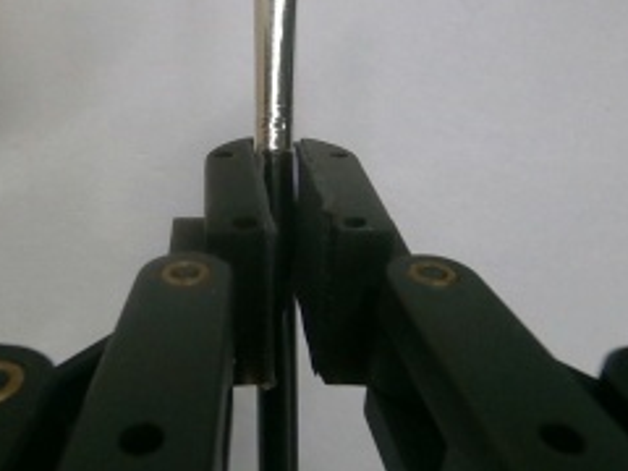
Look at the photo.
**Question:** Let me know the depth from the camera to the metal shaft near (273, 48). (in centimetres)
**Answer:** Seen from the camera, the metal shaft near (273, 48) lies at a depth of 10 centimetres.

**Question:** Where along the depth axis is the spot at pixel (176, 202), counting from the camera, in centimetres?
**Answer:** The range from the camera to the spot at pixel (176, 202) is 16 centimetres.

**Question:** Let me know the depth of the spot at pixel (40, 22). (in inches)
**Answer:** In this image, the depth of the spot at pixel (40, 22) is roughly 6 inches.

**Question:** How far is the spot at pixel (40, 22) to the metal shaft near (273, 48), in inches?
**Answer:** The spot at pixel (40, 22) and the metal shaft near (273, 48) are 4 inches apart.

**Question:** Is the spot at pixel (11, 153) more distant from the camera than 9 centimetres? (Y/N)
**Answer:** Y

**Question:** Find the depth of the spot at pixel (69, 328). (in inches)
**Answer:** Looking through the camera, the spot at pixel (69, 328) is about 6 inches away.

